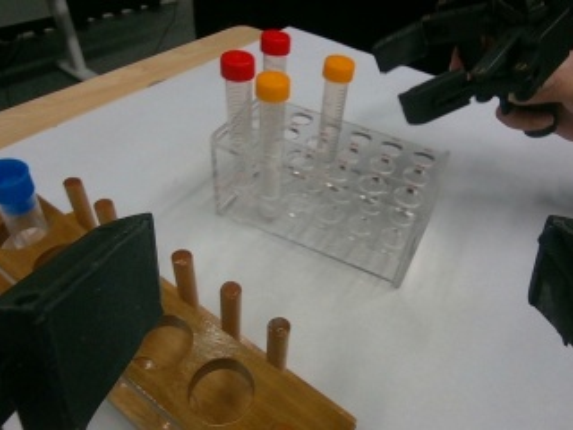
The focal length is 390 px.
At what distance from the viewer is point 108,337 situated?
0.238 feet

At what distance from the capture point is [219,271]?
27.9 cm

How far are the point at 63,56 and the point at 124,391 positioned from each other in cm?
207.9

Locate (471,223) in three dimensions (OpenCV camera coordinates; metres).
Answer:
(0.162, 0.007, 0.330)

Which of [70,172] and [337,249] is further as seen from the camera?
[70,172]

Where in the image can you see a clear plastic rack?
[332, 190]

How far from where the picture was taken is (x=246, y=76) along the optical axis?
0.772ft

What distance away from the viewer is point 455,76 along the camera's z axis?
0.735 feet

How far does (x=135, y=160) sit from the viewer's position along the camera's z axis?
36.1cm

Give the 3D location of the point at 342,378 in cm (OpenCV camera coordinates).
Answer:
(3.4, 9.7, 22.8)

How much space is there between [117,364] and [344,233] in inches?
8.34

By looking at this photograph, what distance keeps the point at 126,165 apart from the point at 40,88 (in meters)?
1.62

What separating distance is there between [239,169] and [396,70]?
366mm

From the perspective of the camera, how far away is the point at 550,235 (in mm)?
76

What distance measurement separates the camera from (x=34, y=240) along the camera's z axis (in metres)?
0.18

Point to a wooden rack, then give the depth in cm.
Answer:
(224, 384), 20.7 cm

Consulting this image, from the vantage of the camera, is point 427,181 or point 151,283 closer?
point 151,283

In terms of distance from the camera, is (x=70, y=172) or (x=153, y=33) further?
(x=153, y=33)

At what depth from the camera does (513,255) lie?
1.000ft
